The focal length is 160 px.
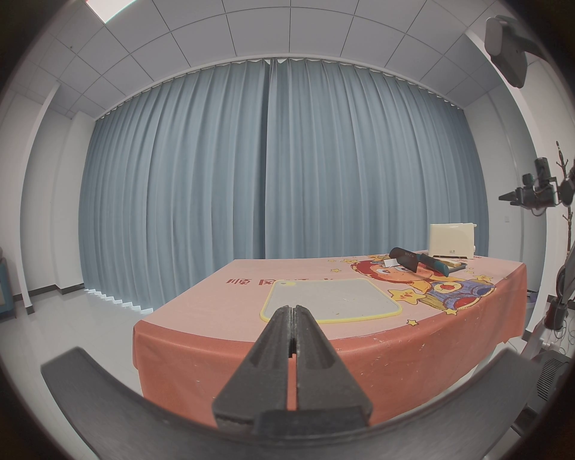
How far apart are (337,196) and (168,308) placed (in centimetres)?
127.5

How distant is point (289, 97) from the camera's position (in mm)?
1226

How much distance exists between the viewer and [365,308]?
24.5 cm

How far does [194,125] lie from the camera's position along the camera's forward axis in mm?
1243

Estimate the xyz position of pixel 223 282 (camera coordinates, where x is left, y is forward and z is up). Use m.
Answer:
(0.179, 0.405, -0.156)

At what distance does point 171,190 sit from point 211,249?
69.5cm

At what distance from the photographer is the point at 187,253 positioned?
1.247m

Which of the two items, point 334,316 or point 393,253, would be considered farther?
point 393,253

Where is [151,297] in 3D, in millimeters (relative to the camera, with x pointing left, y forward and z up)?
(1432, 1230, -741)

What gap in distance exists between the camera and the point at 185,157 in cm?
126.1

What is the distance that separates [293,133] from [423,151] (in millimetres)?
1369

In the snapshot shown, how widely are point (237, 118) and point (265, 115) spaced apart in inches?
10.48

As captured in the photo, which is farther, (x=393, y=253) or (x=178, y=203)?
(x=178, y=203)

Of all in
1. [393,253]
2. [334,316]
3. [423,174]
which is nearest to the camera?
[334,316]

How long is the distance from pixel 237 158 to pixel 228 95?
81.0 cm

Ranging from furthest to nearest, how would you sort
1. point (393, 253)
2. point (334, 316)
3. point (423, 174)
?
point (423, 174)
point (393, 253)
point (334, 316)

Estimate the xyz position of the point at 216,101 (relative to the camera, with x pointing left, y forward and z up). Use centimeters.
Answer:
(72.0, 125.0, 130.4)

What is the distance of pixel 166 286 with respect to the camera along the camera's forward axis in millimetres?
1241

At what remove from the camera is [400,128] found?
121.8cm

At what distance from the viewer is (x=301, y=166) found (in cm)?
126.2

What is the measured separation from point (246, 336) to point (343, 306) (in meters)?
0.178

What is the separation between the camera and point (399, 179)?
123.0 centimetres

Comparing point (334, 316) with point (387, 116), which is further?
point (387, 116)
